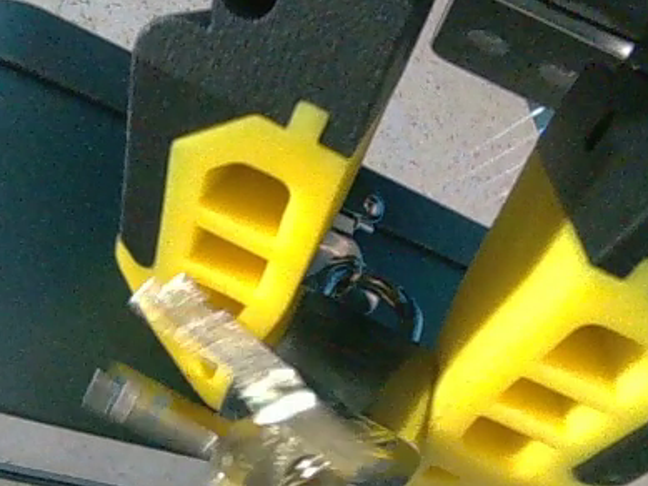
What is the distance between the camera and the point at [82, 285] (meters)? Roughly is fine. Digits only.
0.12

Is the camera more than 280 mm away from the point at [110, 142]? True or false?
False.

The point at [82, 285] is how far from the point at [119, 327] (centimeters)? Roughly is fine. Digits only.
1

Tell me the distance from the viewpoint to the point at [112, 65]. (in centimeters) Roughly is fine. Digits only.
13

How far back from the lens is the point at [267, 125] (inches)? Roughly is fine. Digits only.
3

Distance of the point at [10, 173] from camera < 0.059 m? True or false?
False.

